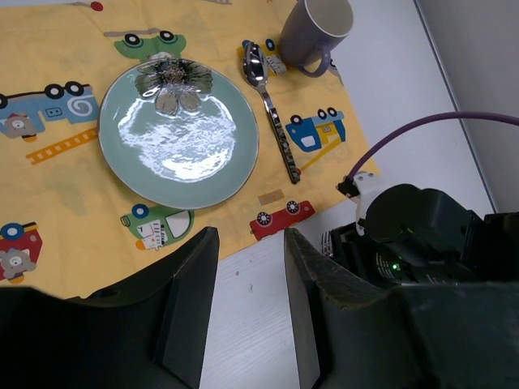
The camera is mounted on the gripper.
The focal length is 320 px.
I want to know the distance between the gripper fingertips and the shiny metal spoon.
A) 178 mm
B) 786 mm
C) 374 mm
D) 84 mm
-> C
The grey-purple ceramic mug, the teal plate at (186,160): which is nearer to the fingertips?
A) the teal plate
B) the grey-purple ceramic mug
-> A
